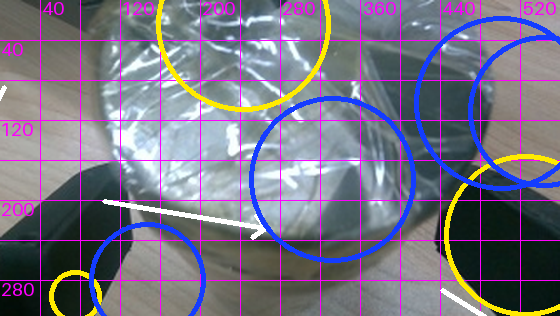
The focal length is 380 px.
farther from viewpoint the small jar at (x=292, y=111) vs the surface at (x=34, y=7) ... The surface at (x=34, y=7)
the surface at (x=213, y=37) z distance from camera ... 4.7cm
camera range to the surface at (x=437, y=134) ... 4.5cm
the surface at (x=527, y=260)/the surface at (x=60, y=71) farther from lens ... The surface at (x=60, y=71)
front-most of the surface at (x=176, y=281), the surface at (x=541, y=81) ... The surface at (x=176, y=281)
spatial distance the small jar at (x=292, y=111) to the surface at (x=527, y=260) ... 5.6cm
